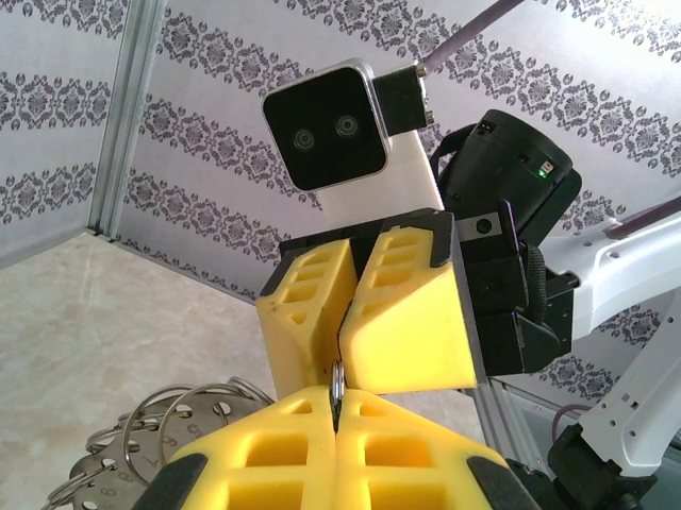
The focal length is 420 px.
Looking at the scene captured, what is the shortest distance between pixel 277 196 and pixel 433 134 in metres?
0.276

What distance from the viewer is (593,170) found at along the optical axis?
0.643m

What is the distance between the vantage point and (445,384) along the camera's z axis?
0.349 ft

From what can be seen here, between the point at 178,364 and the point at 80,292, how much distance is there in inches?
6.99

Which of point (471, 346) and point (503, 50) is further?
point (503, 50)

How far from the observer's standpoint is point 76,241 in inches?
25.86

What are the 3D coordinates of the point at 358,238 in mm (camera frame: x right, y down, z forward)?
(10, -8, 164)

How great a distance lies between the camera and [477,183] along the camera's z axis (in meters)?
0.224

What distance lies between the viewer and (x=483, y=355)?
0.523 ft

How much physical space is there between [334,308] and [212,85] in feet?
2.143

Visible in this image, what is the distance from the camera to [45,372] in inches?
16.81

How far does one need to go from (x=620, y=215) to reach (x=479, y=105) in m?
0.289

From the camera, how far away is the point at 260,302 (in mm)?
128

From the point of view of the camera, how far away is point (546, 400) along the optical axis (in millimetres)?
782

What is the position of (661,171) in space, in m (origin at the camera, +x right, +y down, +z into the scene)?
(0.501, -0.133, 0.632)

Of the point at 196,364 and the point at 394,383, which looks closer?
the point at 394,383

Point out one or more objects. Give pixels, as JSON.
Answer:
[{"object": "keyring", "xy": [162, 426]}]
